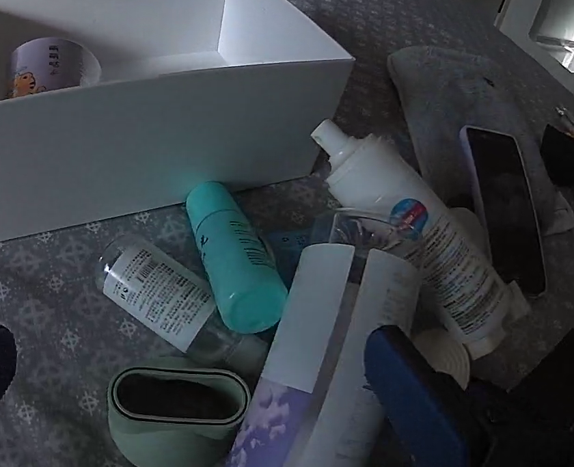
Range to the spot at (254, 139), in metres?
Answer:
0.301 metres.
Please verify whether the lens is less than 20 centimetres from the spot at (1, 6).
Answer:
No.
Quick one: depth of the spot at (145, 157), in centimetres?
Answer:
25.8 centimetres.
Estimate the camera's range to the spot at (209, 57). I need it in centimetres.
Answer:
44.2 centimetres.
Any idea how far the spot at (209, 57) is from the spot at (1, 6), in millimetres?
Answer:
234 millimetres.
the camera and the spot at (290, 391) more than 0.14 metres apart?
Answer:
Yes.
